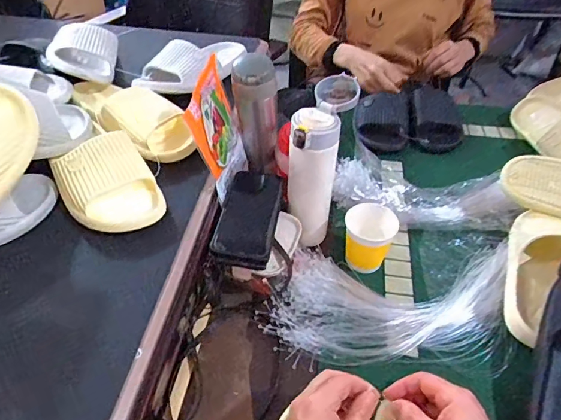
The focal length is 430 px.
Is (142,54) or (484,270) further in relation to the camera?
(142,54)

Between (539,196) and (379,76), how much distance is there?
1.279 feet

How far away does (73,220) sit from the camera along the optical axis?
1.760 feet

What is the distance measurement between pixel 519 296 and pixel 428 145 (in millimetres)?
377

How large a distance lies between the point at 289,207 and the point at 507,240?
329 millimetres

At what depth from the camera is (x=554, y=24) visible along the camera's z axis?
200.3 cm

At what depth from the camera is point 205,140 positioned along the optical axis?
0.557m

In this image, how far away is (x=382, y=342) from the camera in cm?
54.4

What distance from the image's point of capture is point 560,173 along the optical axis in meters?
0.617

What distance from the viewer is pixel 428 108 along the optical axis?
900 mm

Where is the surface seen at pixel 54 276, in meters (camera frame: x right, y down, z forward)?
(-0.251, 0.073, 0.476)

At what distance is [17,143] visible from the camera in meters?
0.493

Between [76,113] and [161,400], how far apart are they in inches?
17.02

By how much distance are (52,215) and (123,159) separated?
11.1 centimetres

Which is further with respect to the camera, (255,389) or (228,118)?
(228,118)

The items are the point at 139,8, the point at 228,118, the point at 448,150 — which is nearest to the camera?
the point at 228,118

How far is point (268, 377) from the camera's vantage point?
50.9cm

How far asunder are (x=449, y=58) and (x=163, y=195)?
0.706 m

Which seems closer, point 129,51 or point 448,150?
point 448,150

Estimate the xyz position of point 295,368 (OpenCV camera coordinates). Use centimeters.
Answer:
(1.8, 19.1, 51.6)

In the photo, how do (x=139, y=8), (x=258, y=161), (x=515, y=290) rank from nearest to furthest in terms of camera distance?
(x=515, y=290), (x=258, y=161), (x=139, y=8)

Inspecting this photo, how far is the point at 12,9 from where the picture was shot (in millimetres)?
1304

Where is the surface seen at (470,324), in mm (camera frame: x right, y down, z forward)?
(250, 151, 567)
